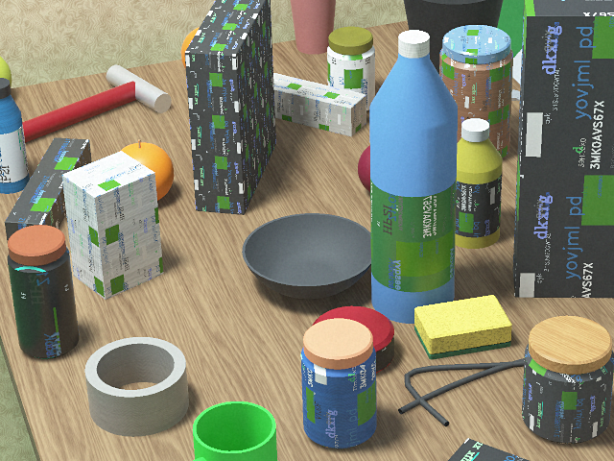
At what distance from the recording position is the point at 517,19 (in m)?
4.528

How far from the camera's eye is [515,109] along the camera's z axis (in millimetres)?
2246

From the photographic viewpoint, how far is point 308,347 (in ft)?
5.373

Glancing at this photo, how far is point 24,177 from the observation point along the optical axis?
82.87 inches

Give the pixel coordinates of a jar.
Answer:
(568, 379)

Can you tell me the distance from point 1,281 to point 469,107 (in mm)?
581

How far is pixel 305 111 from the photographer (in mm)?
2215

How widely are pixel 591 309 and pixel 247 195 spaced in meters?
0.433

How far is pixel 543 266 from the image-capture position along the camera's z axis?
186.6cm

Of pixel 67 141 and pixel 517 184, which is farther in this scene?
pixel 67 141

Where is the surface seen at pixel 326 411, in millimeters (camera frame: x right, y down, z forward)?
(18, 169, 1654)

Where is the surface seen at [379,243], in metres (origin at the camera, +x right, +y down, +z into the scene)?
(0.075, 0.013, 1.822)

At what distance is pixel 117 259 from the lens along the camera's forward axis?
1894 millimetres

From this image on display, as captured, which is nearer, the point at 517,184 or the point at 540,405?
the point at 540,405

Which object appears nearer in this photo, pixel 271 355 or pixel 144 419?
pixel 144 419

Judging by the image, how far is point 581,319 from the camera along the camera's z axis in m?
1.684

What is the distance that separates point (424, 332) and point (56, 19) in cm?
83.5

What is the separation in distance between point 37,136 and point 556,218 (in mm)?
711
